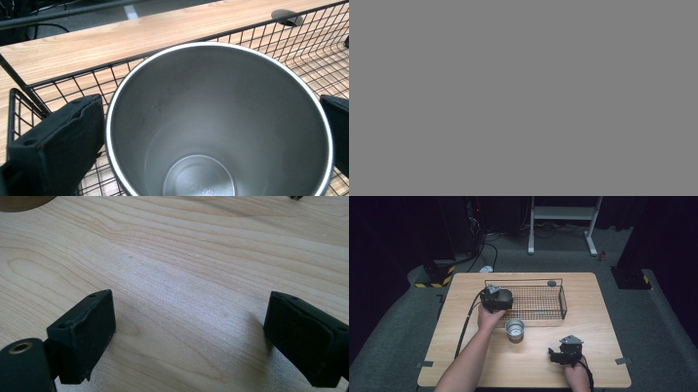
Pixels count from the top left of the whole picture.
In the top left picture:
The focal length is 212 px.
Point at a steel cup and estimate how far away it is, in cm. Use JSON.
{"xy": [219, 122], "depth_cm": 14.1}
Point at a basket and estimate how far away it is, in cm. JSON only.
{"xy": [322, 59], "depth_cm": 27.0}
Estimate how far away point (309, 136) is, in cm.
7.9
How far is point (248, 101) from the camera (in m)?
0.120
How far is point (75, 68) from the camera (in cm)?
25.2
